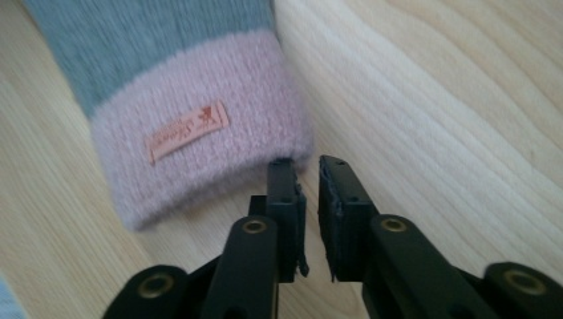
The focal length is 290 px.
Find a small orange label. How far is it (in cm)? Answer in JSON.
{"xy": [186, 130], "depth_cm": 10.3}
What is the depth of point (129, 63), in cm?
12.8
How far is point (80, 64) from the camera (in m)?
0.13
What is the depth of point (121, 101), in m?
0.11
